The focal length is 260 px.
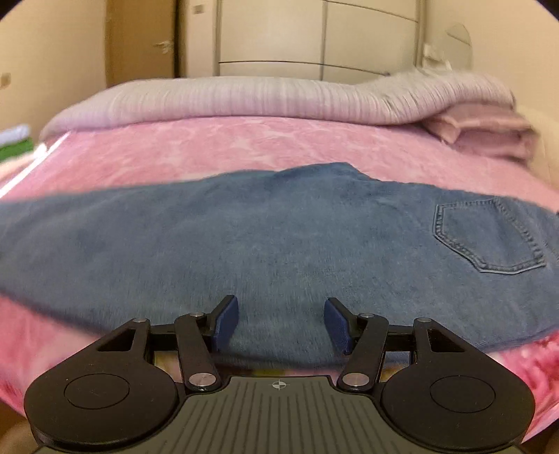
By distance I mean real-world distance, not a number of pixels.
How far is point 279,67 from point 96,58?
5.090 feet

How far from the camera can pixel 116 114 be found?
0.70 meters

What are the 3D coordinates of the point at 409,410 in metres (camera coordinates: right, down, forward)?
(0.029, 0.037, 0.043)

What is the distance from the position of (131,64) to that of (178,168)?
6.530ft

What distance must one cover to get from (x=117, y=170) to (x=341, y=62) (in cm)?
195.2

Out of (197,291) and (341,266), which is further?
(341,266)

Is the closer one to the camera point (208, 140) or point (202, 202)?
point (202, 202)

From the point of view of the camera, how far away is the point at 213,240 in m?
0.20

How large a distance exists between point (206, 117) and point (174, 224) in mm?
653

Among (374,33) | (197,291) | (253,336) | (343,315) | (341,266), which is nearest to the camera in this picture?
(343,315)

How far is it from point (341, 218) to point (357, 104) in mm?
646

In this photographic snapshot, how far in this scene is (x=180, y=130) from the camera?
60.9 cm

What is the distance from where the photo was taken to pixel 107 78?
4.883 ft

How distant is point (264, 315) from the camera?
144 mm

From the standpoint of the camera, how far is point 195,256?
7.17 inches

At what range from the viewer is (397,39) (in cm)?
145.3

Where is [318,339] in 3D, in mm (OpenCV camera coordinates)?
(21, 51, 131)

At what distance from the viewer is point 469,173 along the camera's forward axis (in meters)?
0.47

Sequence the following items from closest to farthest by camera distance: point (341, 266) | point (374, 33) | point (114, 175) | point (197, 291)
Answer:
point (197, 291)
point (341, 266)
point (114, 175)
point (374, 33)

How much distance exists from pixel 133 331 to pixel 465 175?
62.6 centimetres

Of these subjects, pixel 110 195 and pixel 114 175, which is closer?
pixel 110 195

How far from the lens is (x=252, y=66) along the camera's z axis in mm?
1692

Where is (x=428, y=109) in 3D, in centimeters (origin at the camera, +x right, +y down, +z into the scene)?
(49.5, -44.5, 67.4)
